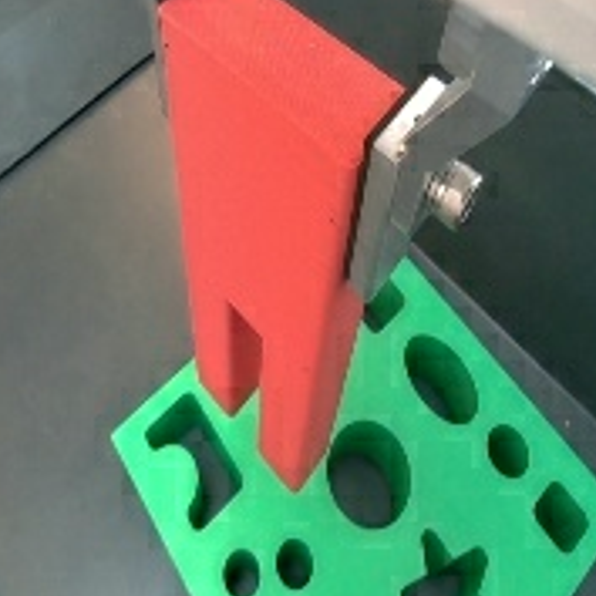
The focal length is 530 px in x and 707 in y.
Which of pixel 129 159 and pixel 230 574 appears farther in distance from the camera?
pixel 129 159

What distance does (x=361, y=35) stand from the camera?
1.398 feet

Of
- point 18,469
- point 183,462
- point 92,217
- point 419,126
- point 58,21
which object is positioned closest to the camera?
point 419,126

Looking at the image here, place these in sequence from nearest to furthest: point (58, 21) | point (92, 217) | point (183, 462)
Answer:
point (183, 462)
point (92, 217)
point (58, 21)

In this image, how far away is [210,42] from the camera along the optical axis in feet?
0.398

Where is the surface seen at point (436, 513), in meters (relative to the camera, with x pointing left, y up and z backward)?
(-0.084, -0.100, -0.335)

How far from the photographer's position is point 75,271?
43.9 centimetres

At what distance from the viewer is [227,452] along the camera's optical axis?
342 millimetres

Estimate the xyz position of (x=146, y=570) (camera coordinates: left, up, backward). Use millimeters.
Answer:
(104, -140, -353)

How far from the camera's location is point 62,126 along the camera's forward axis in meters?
0.502

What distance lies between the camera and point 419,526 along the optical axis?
331mm

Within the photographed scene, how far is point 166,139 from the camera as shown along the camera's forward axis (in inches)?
19.85

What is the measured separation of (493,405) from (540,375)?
0.299ft

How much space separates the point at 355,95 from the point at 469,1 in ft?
0.138

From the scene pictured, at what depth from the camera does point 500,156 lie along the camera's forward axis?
1.280ft

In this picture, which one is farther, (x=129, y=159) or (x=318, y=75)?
(x=129, y=159)

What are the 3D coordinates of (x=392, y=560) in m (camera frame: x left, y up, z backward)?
(-0.055, -0.117, -0.322)

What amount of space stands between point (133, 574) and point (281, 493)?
11.5 centimetres

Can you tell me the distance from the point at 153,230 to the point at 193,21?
35.2 centimetres

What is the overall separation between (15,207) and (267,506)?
319mm

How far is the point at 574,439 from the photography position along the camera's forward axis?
0.415m

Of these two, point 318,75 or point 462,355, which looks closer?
point 318,75

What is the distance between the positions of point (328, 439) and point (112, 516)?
0.706 feet
